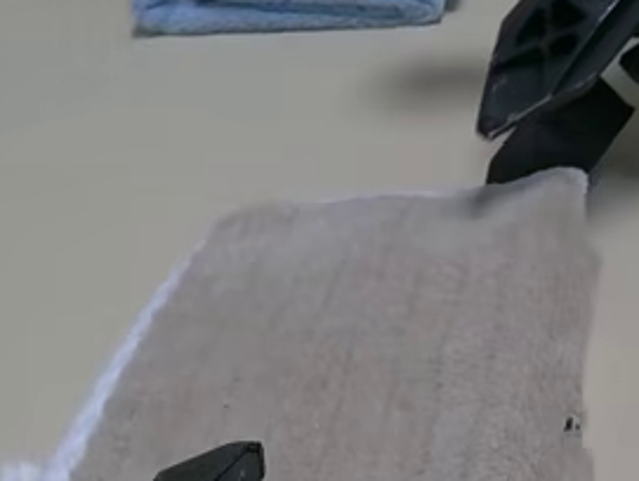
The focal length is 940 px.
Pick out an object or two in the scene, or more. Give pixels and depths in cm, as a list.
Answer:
- shared towel (385,442): 23.5 cm

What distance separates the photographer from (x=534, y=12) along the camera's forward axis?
0.302 m

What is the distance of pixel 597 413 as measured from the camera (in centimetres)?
24.9

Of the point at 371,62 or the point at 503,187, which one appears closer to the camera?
the point at 503,187

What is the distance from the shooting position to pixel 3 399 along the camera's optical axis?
0.305m

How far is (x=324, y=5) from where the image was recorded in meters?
0.490

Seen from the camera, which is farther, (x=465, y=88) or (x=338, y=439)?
(x=465, y=88)

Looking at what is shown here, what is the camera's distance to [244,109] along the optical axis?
434mm

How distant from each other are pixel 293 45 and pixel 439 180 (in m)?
0.155

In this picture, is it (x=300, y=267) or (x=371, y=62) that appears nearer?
(x=300, y=267)

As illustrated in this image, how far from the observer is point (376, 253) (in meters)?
0.303

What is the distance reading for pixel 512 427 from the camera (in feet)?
0.735

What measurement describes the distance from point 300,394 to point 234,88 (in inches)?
8.94

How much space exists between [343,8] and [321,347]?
0.259 m

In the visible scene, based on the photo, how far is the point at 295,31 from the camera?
19.39 inches

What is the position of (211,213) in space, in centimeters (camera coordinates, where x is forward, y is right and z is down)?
(36.8, -4.1, -0.9)

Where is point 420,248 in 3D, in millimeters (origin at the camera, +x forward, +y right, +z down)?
(298, 32, 3)

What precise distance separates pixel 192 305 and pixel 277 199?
79 millimetres
